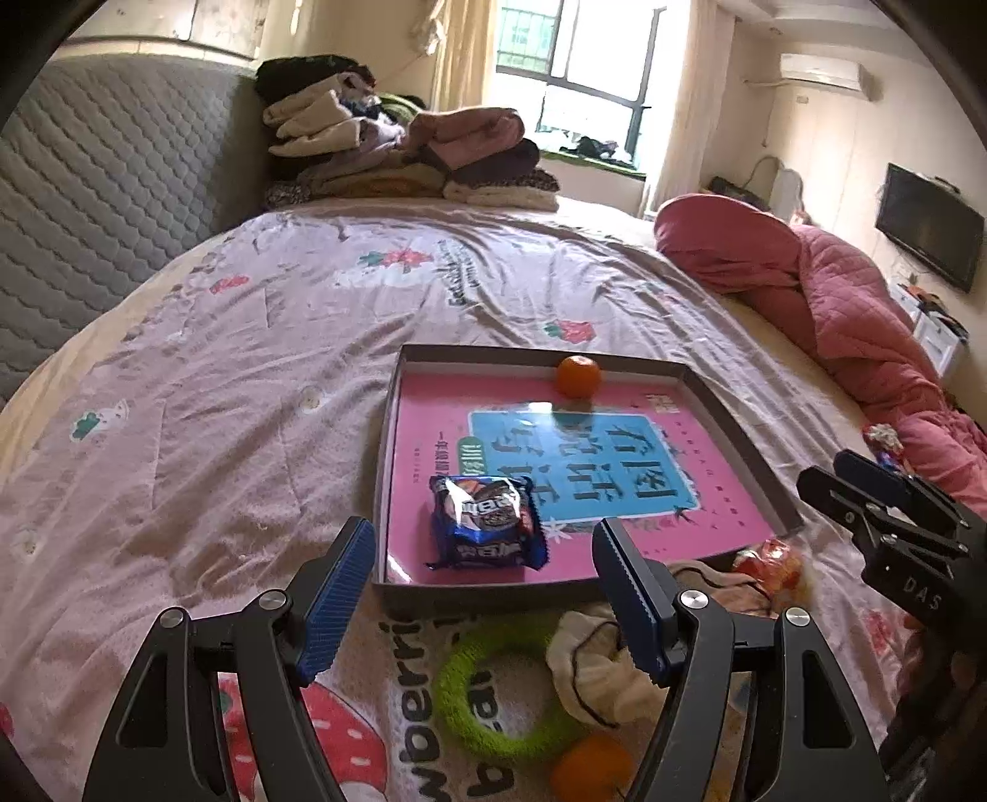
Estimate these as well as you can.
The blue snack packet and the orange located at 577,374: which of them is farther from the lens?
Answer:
The orange
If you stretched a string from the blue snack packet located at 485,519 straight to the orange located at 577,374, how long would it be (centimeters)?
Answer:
18.0 centimetres
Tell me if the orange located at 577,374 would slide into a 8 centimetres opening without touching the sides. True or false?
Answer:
True
